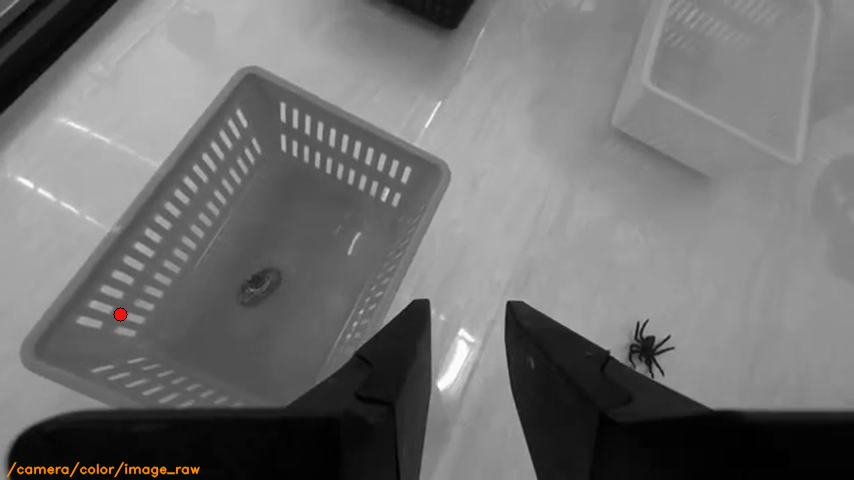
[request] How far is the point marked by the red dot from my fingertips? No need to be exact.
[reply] It's 16 cm.
